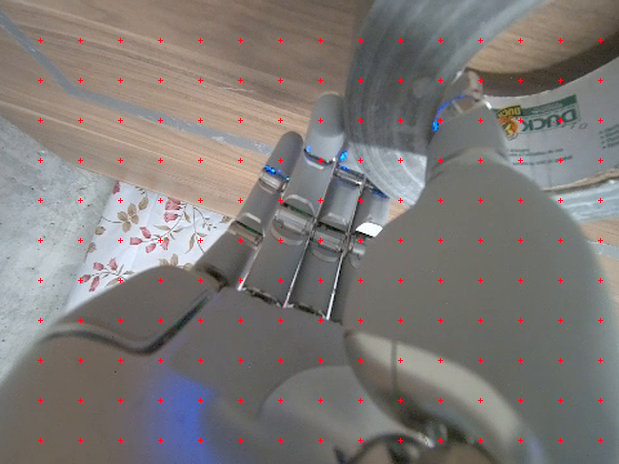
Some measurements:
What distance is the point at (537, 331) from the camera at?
4.4cm
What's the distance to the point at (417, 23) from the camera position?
6.8cm
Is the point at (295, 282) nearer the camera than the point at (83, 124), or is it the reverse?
The point at (295, 282)
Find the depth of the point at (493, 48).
13.2cm
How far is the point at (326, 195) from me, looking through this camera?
12.9cm
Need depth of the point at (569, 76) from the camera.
12.9cm
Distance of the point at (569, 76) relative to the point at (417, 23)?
11.0cm
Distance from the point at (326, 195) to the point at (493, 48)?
9.7cm
